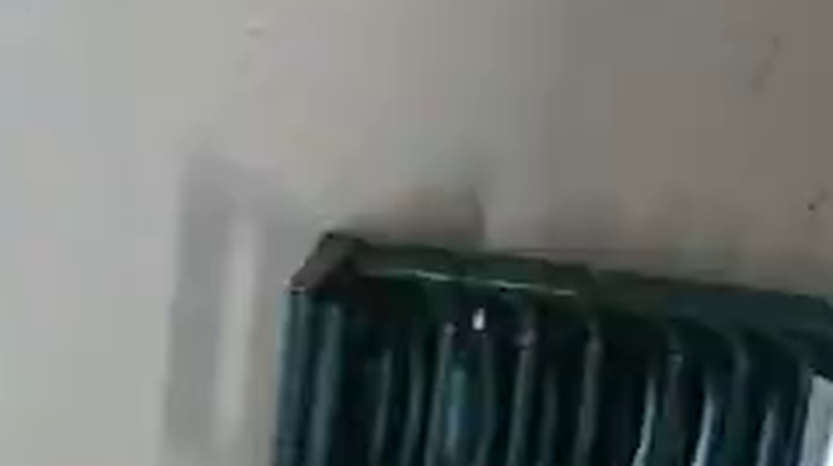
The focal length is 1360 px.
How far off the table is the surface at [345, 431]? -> It's 0.039m up.
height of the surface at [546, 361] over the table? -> Its height is 0.036m.
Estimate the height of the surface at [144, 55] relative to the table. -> It's 0.000m up.
